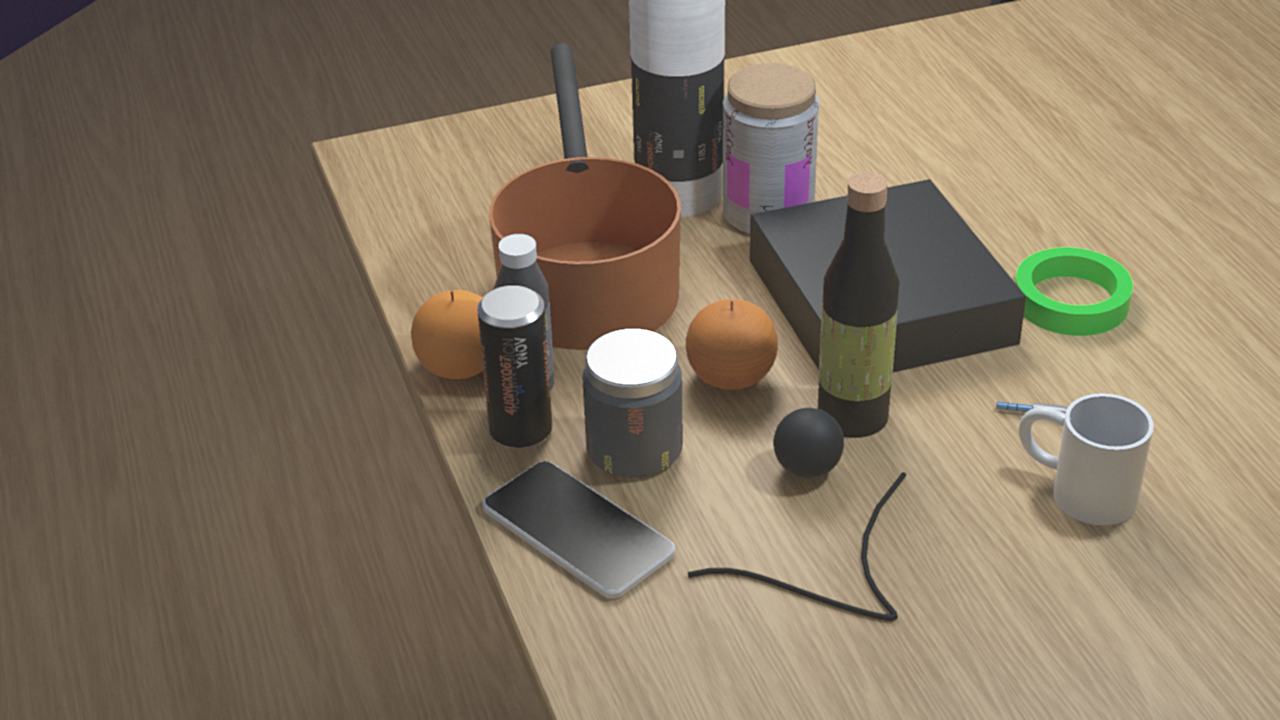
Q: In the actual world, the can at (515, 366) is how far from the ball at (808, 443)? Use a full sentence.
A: Taking depth into account, the can at (515, 366) and the ball at (808, 443) are 24 centimeters apart.
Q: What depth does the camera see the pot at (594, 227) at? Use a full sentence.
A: From the lens, the pot at (594, 227) is about 172 centimeters away.
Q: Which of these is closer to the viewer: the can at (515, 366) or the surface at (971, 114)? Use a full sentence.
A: Of the can at (515, 366) and the surface at (971, 114), the lower depth value goes to the can at (515, 366).
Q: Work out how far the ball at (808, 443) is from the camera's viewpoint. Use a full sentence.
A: The distance from the camera to the ball at (808, 443) is 143 centimeters.
